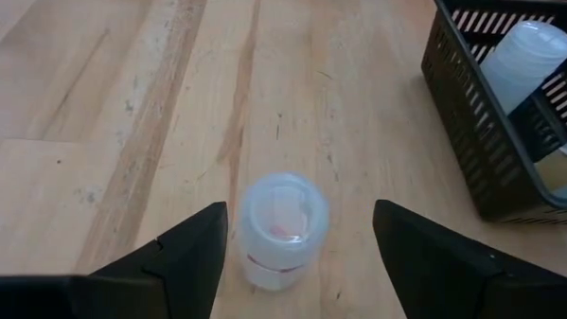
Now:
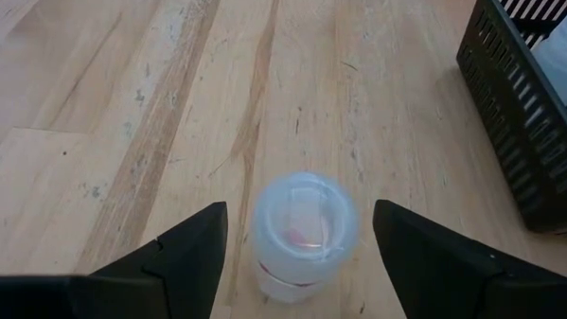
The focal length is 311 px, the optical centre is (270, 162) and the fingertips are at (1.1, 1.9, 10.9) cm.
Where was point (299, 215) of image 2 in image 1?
[282, 212]
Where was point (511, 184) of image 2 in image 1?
[467, 179]
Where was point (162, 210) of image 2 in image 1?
[155, 213]
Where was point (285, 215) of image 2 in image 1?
[269, 212]
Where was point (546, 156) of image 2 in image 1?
[492, 155]
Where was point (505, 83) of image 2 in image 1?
[460, 91]
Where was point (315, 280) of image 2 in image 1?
[296, 265]
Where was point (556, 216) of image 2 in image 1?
[501, 206]
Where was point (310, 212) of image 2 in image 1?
[292, 209]
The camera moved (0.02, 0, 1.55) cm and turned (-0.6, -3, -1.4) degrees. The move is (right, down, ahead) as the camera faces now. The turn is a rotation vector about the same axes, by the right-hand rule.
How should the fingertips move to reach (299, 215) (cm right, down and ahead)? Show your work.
Same point in image 1: (282, 212)
Lens distortion: small
With the camera's turn undone = (282, 212) rotated by (0.6, 3, 1.4) degrees = (297, 209)
Disparity in y = 209 - 215 = -6 px, too small to triangulate
Depth by eye ~ 9.3 cm
Right of the camera = (x - centre x) * depth / focal length = (299 - 270) * 9.3 / 311 = 0.9 cm
Down from the camera = (y - centre y) * depth / focal length = (215 - 162) * 9.3 / 311 = 1.6 cm
Offset = (right, down, depth) - fingertips = (0.9, 1.6, 9.3) - (1.1, 1.9, 10.9) = (-0.2, -0.3, -1.6) cm
Is that point where the fingertips would close? yes
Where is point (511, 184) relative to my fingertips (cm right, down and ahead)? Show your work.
Same point in image 1: (467, 179)
Lens distortion: small
With the camera's turn undone = (467, 179) rotated by (0.6, 3, 1.4) degrees = (490, 181)
Disparity in x = 490 - 511 = -21 px
Pixels from centre = 490 - 270 = 220 px
Depth = (focal length * move right - pixels from centre * move ahead) / disparity = (311 * 0.02 - 220 * 1.55) / (-21) = (6.22 - 341) / (-21) = -334.78 / (-21) = 15.9 cm
Right of the camera ~ 12.5 cm
Down from the camera ~ 1.1 cm
Offset = (right, down, depth) - fingertips = (12.5, 1.1, 15.9) - (1.1, 1.9, 10.9) = (11.4, -0.8, 5.0) cm
Is that point where the fingertips would close? no
